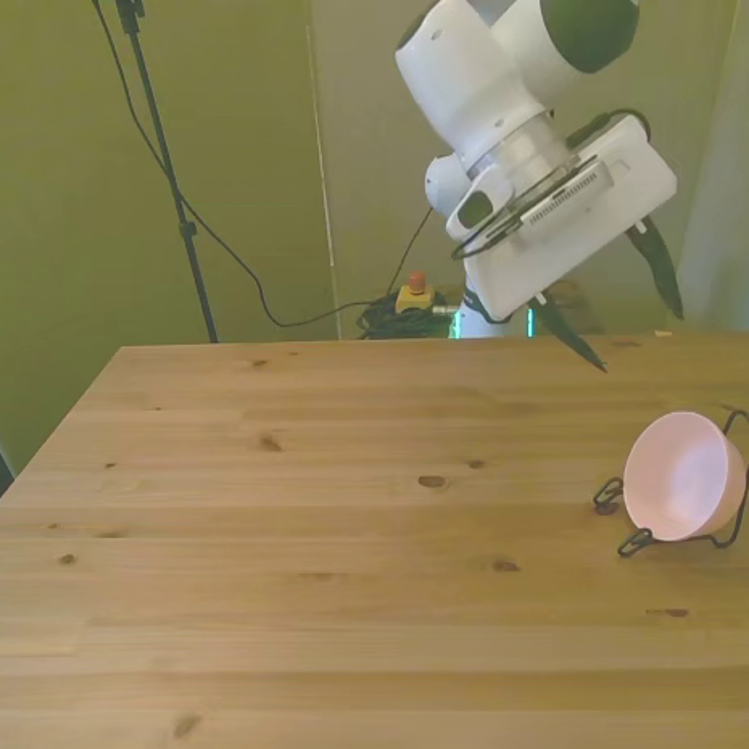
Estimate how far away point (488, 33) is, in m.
0.539
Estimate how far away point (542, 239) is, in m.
0.573
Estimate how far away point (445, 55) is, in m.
0.527
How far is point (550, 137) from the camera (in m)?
0.541
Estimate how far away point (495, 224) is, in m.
0.564
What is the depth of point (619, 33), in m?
0.541
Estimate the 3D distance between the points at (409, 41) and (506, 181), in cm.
14.3
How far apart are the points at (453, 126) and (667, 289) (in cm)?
24.1
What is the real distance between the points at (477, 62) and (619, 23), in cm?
12.7
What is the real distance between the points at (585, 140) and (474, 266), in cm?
14.7
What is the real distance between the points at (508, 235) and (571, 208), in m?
0.059
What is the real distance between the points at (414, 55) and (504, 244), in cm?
17.6
